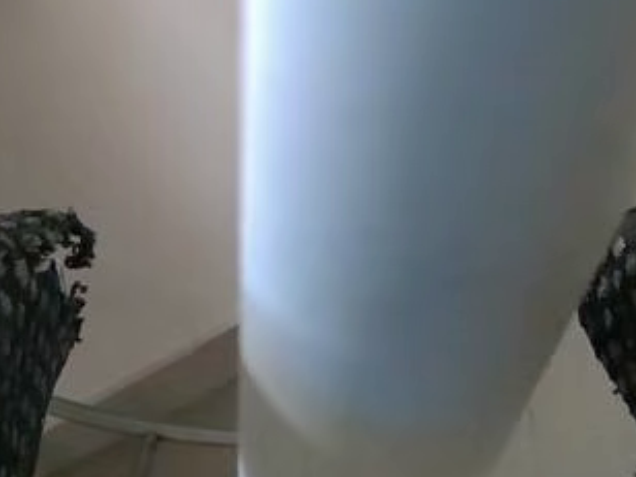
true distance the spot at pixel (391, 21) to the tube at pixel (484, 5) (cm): 0.7
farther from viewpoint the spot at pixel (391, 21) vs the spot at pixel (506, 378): spot at pixel (506, 378)
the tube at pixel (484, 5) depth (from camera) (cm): 6.3
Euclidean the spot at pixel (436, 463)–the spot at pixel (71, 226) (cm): 4.8
